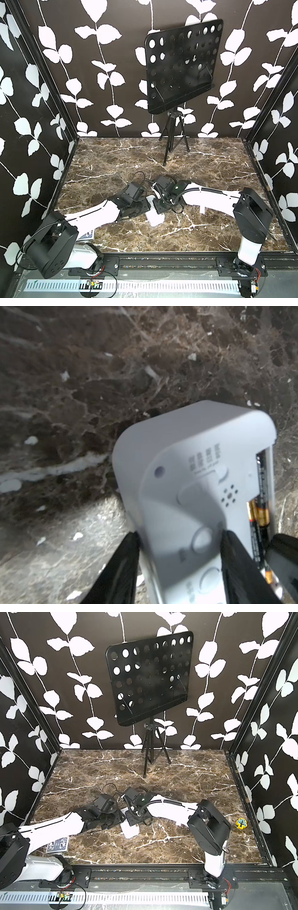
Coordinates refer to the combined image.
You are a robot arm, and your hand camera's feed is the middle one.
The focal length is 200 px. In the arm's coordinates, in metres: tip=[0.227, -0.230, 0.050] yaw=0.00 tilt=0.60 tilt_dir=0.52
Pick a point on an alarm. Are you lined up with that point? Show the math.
Alarm: at (189, 453)
Where the gripper would land if it went straight down: (176, 540)
Gap right in the image ≈ 0.000 m
Gap up in the image ≈ 0.043 m
Image right, in the arm's axes = (cos(yaw), sin(yaw)) = (cos(0.00), sin(0.00)) = (1.000, 0.000)
Image up, in the arm's axes = (-sin(yaw), cos(yaw)) = (0.000, 1.000)
Move = gap right × image right + gap up × image up = 0.000 × (1.000, 0.000) + 0.043 × (0.000, 1.000) = (0.000, 0.043) m
Target = tip + move = (0.227, -0.230) + (0.000, 0.043) = (0.227, -0.187) m
Length of the move = √(0.000² + 0.043²) = 0.043 m
Lined up (within 0.02 m)? 0.043 ≥ 0.02, so no
